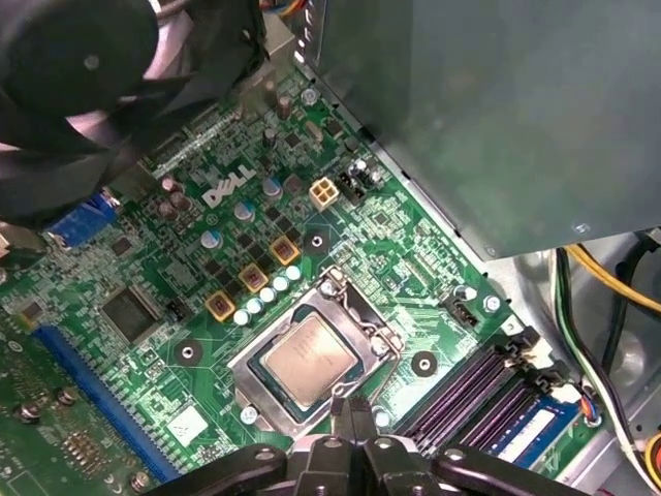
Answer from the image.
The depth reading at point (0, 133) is 10.2 cm.
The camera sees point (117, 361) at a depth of 17.5 cm.
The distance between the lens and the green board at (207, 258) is 18.5 cm.
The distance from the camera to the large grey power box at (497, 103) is 12.4 cm.
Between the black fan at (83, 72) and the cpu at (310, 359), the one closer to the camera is the black fan.
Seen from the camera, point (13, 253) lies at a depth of 16.0 cm.
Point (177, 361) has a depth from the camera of 17.8 cm.
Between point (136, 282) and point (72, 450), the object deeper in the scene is point (136, 282).
